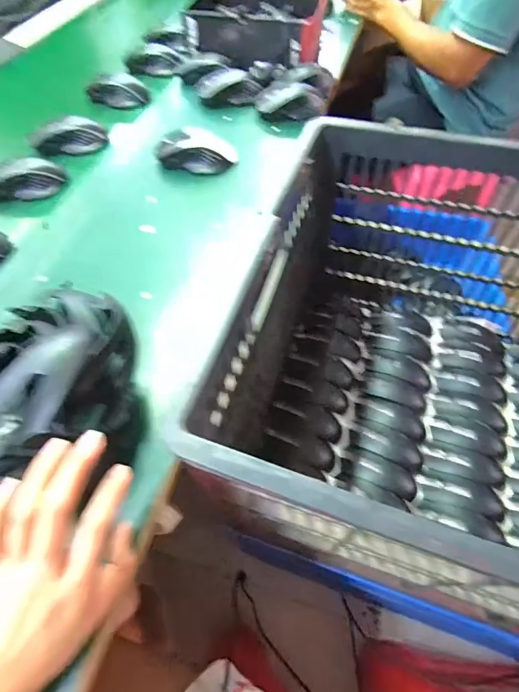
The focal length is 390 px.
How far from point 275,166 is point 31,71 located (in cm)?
61.5

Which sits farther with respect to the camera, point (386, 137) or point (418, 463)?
point (418, 463)

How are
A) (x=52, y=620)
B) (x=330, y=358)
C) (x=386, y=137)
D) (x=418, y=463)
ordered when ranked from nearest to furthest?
(x=52, y=620), (x=386, y=137), (x=418, y=463), (x=330, y=358)

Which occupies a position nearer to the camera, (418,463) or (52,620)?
(52,620)

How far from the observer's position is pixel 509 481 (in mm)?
588

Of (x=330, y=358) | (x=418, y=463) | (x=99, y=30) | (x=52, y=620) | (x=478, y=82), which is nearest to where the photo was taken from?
(x=52, y=620)

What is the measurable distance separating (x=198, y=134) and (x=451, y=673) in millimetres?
959

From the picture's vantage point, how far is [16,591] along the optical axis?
0.237 metres

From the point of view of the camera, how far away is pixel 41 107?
0.763m

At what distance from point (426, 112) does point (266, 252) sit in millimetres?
820

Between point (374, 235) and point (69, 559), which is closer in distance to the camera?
point (69, 559)

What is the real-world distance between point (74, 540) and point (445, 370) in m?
0.607

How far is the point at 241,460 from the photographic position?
0.282 metres

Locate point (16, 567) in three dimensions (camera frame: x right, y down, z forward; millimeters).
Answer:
(-143, 130, 237)

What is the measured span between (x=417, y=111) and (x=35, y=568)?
3.691 ft

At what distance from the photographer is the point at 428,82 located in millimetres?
901

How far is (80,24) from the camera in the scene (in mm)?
938

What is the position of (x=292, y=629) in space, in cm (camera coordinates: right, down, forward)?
(6.9, 58.4, 83.1)

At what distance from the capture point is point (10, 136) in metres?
0.734

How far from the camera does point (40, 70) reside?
821 mm

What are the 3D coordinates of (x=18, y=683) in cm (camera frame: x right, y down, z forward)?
(-14.2, 19.8, 24.0)

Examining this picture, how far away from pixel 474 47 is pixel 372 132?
20.57 inches

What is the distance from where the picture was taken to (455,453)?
1.952 ft
